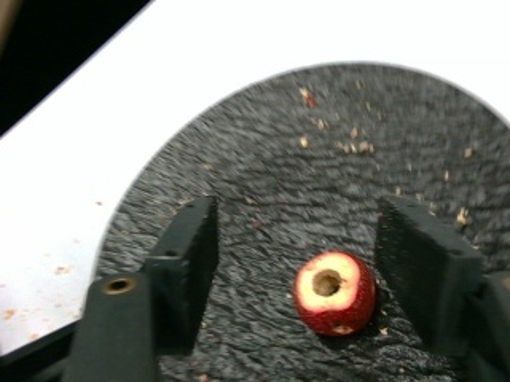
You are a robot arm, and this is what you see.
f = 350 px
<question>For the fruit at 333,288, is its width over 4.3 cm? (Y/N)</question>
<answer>N</answer>
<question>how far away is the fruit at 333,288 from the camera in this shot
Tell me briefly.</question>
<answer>Close to 12.7 cm.</answer>
